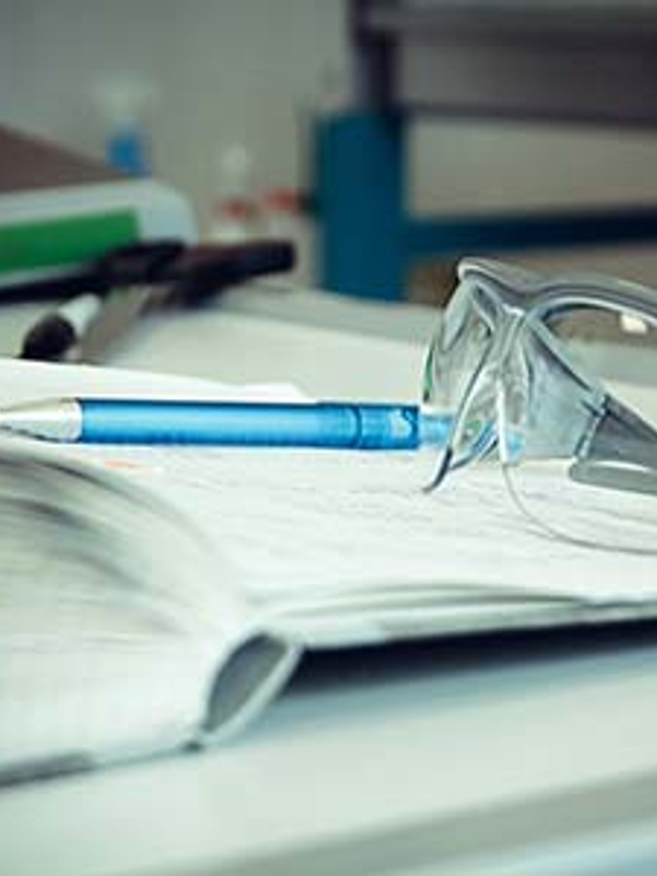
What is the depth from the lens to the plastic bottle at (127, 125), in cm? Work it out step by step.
Opposite edges: (124, 75), (124, 173)
Real span across the view ≈ 11.8 cm
Apparent span = 173 - 75 = 98 px
Focal length ≈ 2750 px
Distance = focal length × real span / apparent span = 2750 × 11.8 / 98 = 331.1 cm
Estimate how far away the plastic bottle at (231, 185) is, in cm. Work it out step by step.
Opposite edges: (234, 142), (234, 240)
Real span across the view ≈ 12.2 cm
Apparent span = 240 - 142 = 98 px
Distance = focal length × real span / apparent span = 2750 × 12.2 / 98 = 342.3 cm
